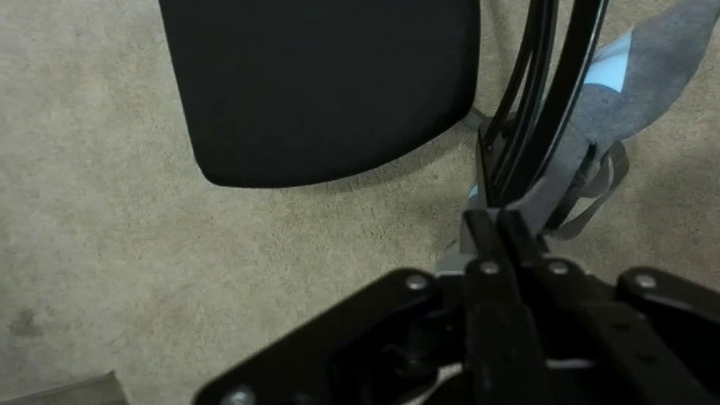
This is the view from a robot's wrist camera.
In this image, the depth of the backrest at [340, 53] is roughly 66.8 centimetres.
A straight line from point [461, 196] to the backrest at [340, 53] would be 57.4 centimetres long.
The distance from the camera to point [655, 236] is 101.0 centimetres.
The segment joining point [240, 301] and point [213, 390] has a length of 141.7 centimetres.
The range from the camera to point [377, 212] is 124.3 centimetres.
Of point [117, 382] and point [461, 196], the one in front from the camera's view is point [461, 196].
